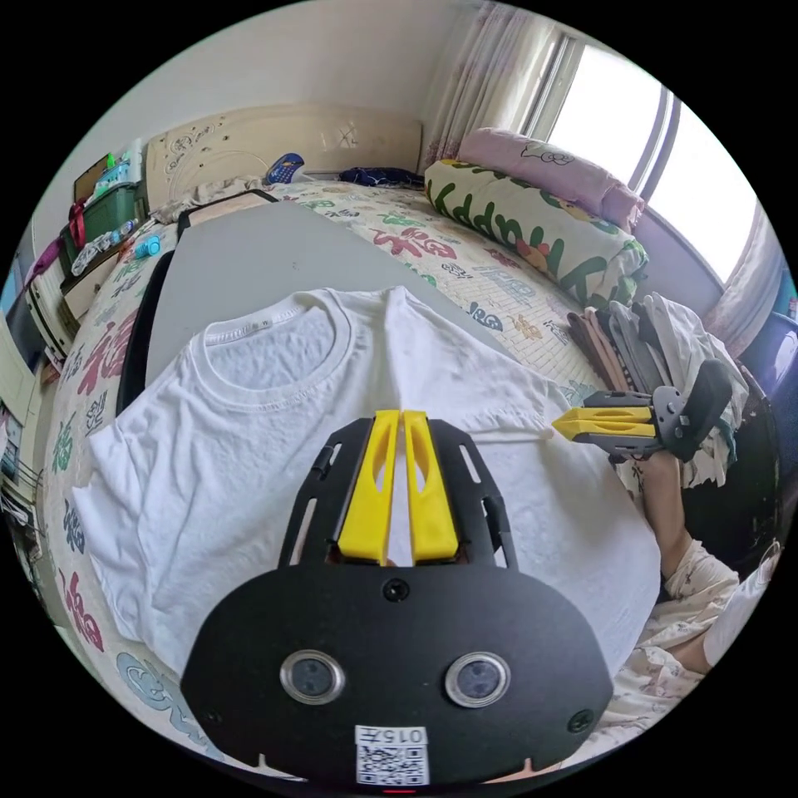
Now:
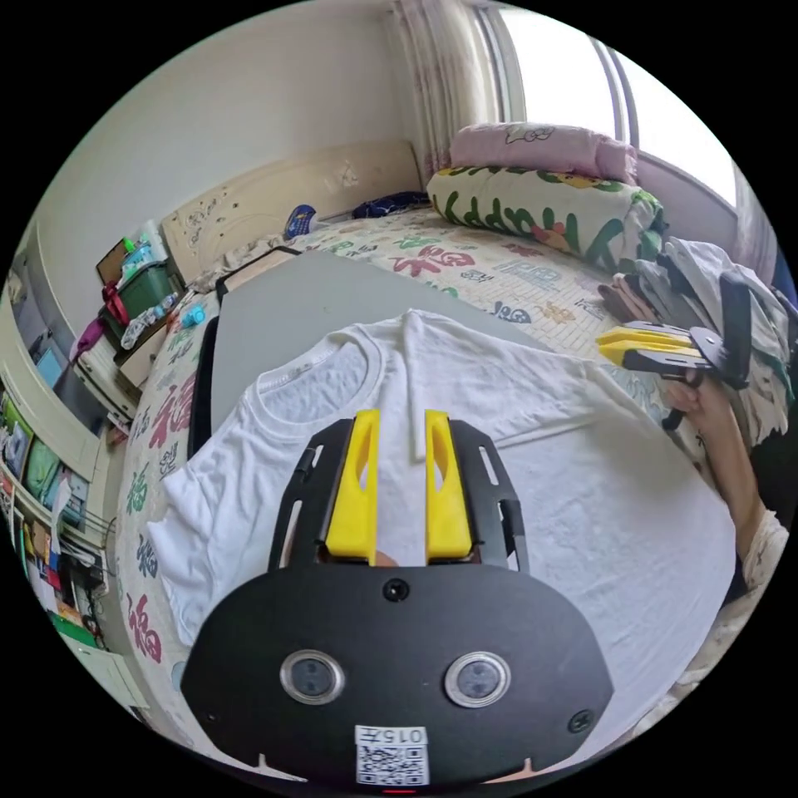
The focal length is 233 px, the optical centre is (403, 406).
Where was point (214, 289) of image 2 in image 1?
[176, 221]
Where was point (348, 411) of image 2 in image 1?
[309, 386]
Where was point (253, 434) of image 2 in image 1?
[192, 394]
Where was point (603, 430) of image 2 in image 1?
[555, 445]
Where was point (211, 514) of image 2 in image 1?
[140, 486]
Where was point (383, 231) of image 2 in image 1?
[368, 200]
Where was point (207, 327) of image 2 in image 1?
[159, 261]
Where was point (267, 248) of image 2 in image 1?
[242, 189]
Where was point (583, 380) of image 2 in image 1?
[544, 396]
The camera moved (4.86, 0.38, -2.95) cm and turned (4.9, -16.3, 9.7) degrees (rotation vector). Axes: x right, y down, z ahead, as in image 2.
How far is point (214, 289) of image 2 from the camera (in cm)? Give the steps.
In image 1: (176, 221)
Lens distortion: too large to triangulate
Depth by eye ≈ 139.7 cm
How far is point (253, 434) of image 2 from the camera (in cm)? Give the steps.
In image 1: (192, 394)
Lens distortion: too large to triangulate
Depth by eye ≈ 38.7 cm
